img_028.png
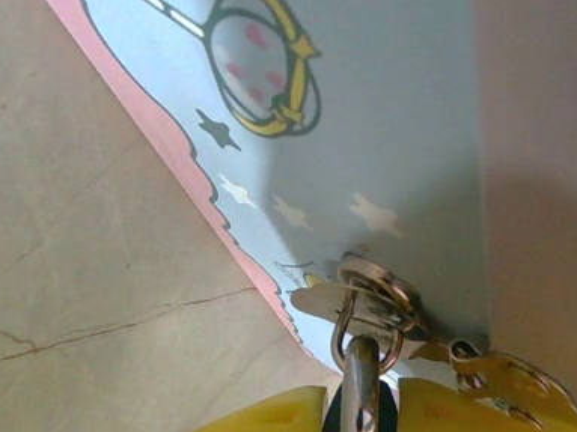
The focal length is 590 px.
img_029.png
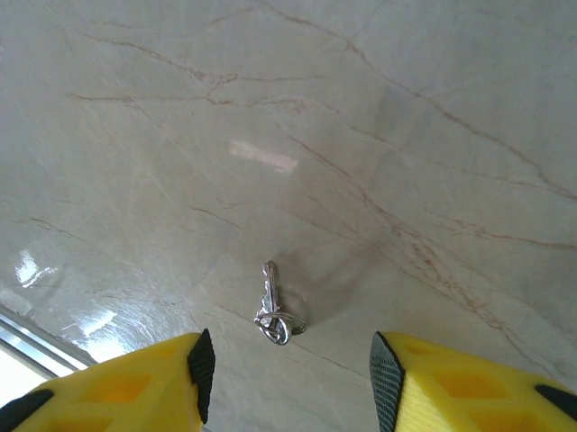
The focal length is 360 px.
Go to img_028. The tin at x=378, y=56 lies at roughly 50 mm from the camera.
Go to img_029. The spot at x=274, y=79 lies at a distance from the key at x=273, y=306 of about 68 mm.
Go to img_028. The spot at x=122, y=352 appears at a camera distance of 107 mm.
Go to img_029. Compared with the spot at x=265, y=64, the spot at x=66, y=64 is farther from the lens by 26 mm.
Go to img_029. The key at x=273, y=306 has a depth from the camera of 112 mm.
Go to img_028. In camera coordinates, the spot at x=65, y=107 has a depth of 80 mm.
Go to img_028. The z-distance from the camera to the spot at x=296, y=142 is 68 mm.
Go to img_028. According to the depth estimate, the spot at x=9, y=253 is 83 mm from the camera.
